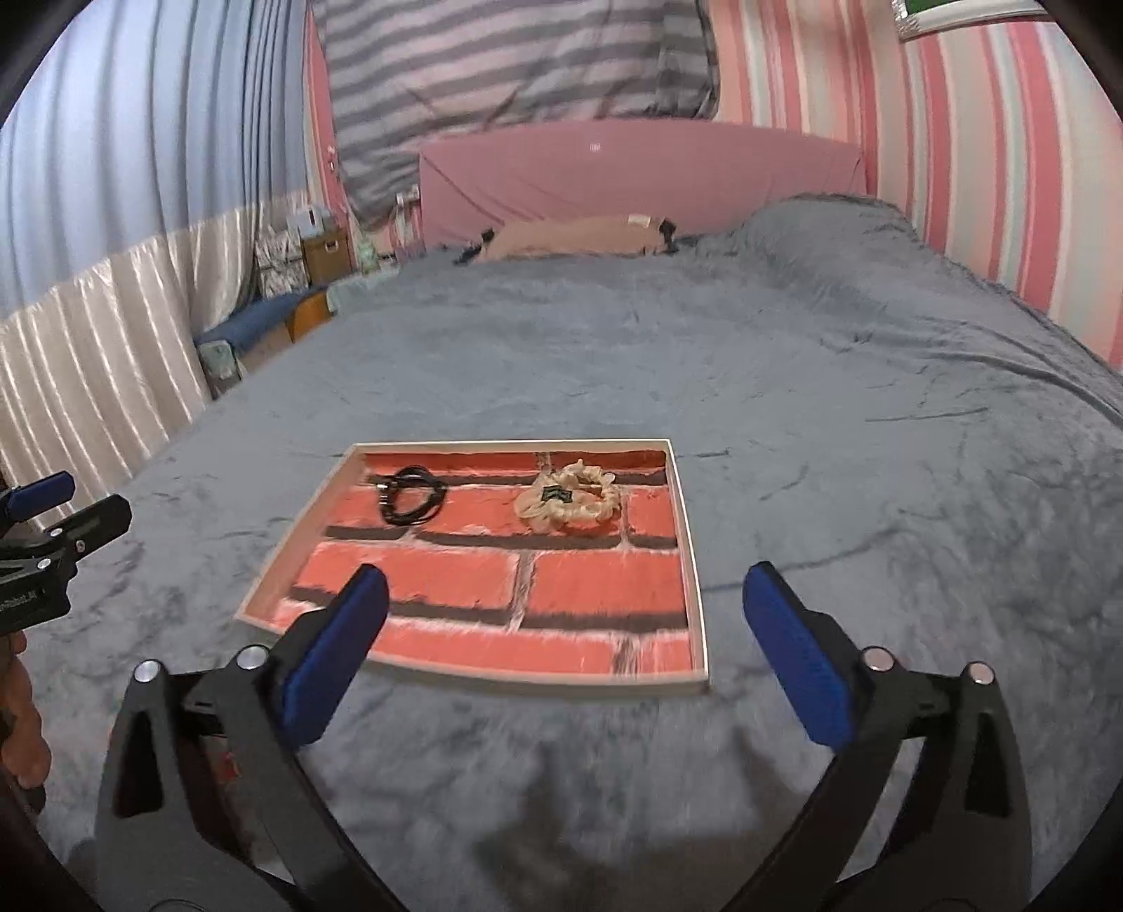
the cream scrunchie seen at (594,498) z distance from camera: 36.3 cm
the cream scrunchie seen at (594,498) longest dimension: 9.0 cm
